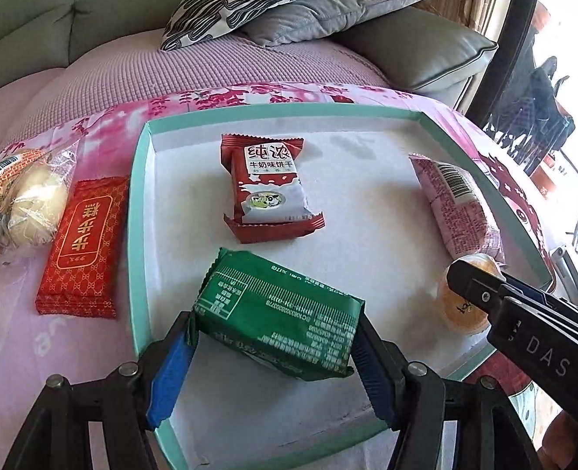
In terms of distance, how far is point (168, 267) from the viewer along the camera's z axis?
0.455ft

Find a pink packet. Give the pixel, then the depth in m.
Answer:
(459, 209), 0.167 m

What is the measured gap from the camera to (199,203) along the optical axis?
169mm

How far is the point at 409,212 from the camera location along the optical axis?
19.4 centimetres

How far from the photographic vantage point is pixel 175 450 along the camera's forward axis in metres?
0.070

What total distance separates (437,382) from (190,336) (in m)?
0.094

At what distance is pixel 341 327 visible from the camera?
0.100m

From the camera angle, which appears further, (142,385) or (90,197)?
(90,197)

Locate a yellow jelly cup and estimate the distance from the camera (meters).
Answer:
(461, 301), 0.126 meters

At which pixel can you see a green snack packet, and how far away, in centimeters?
(280, 318), 9.9 centimeters

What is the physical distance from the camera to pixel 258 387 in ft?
0.362

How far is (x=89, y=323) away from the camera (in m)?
0.111

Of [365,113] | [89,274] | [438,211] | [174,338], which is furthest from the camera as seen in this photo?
[365,113]

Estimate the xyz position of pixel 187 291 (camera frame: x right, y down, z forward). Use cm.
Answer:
(-5.3, 3.0, 13.2)

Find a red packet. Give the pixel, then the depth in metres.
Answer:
[84, 248], 0.126 metres

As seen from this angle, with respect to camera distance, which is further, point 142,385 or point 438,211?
point 438,211

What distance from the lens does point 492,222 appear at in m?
0.155

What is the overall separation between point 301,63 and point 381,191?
28.4 centimetres

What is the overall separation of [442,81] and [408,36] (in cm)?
11.0

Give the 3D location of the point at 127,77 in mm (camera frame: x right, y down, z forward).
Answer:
(-229, -234, 290)

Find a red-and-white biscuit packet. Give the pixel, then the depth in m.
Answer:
[267,187], 0.150 m

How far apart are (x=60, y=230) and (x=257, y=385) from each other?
0.158 metres
